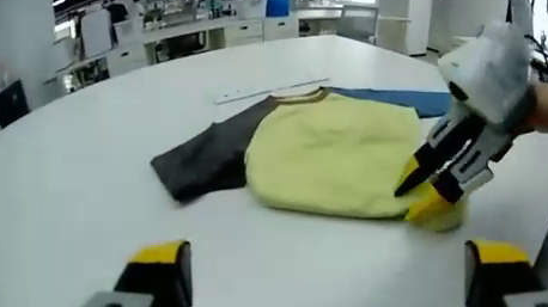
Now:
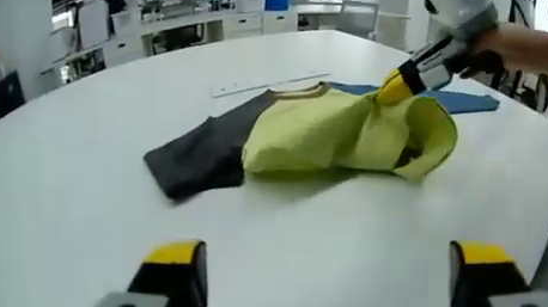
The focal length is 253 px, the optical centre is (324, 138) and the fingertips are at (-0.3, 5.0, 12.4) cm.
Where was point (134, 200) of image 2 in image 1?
[141, 202]
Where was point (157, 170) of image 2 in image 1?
[164, 174]
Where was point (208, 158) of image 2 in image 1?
[212, 162]
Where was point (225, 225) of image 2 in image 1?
[229, 225]
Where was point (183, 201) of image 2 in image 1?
[188, 203]
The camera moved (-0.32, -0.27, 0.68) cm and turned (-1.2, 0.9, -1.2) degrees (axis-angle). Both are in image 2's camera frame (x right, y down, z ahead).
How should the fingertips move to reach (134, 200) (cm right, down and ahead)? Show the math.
Same point in image 1: (141, 202)
Lens distortion: too large to triangulate
Estimated depth ≈ 23.6 cm
Right of the camera ≈ -23.2 cm
Down from the camera ≈ 7.6 cm
Offset = (right, down, depth) − fingertips = (-23.2, 7.6, 23.6) − (-0.3, 5.0, 12.4) = (-22.9, 2.6, 11.2) cm
Between the fingers? no
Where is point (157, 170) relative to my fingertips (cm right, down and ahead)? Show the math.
Same point in image 1: (164, 174)
Lens distortion: too large to triangulate
Estimated depth ≈ 27.4 cm
Right of the camera ≈ -21.8 cm
Down from the camera ≈ 4.2 cm
Offset = (right, down, depth) − fingertips = (-21.8, 4.2, 27.4) − (-0.3, 5.0, 12.4) = (-21.5, -0.8, 15.0) cm
Between the fingers? no
